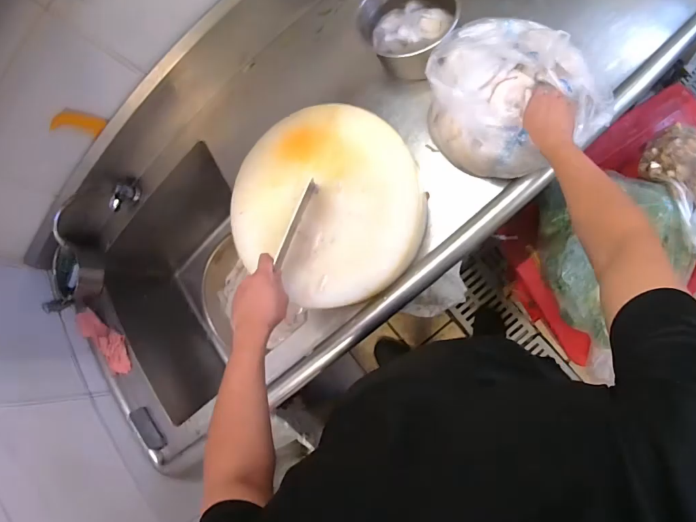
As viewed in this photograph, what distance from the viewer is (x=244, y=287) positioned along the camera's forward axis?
0.636 metres

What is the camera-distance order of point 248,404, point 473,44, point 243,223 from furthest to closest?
1. point 243,223
2. point 473,44
3. point 248,404

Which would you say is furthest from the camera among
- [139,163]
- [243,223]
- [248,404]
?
[139,163]

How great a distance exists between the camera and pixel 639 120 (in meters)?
0.771

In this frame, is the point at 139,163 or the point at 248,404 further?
the point at 139,163

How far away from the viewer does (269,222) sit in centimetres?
74.1

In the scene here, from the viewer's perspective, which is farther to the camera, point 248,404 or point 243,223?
point 243,223

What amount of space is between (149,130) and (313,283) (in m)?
0.581

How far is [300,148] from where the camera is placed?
0.742m

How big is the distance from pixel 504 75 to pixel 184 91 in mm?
714

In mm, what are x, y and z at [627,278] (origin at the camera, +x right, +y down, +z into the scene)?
(269, 26, 345)

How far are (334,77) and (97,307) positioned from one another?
2.868ft

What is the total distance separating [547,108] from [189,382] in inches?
53.24

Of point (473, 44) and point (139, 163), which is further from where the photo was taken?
point (139, 163)

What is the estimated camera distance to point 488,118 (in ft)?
1.964

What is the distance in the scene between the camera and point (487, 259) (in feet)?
4.542

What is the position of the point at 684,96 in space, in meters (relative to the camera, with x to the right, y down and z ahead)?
(0.785, -0.371, 0.697)

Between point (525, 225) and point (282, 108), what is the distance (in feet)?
2.135

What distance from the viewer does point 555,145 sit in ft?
1.785

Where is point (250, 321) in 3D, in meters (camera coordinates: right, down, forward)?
(-0.144, 0.089, 0.598)

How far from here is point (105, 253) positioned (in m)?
1.059

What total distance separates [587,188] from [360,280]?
0.393 metres

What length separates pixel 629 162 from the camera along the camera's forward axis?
84.1cm
